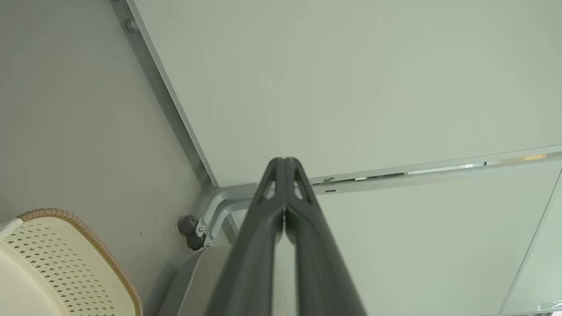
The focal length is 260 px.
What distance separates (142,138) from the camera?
72.3cm

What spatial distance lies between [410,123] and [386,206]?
335 millimetres

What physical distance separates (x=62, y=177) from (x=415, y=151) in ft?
3.01

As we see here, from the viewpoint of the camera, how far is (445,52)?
64.4 centimetres

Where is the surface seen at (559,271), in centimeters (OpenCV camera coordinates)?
(120.7, 49.7, 108.3)

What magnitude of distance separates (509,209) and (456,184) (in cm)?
24.8

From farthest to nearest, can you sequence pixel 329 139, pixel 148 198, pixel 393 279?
1. pixel 393 279
2. pixel 329 139
3. pixel 148 198

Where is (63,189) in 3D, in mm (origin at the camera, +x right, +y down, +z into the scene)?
(-427, 63, 493)

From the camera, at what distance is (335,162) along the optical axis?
86.8 cm

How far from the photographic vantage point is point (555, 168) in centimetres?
80.8

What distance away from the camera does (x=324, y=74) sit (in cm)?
70.3

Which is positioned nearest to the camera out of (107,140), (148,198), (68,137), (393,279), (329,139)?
(68,137)

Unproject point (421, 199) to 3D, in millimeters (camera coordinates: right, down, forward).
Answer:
(499, 145, 923)

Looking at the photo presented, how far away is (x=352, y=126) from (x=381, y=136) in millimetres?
98

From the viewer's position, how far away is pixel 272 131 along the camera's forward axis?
32.27 inches

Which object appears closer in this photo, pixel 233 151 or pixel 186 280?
pixel 186 280

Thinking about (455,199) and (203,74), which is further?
(455,199)

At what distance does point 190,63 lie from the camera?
2.341 feet

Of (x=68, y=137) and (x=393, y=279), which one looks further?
(x=393, y=279)

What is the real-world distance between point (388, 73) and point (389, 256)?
0.79 meters

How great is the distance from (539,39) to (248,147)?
0.82 m

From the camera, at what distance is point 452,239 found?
3.369ft

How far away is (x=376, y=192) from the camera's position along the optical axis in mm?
924
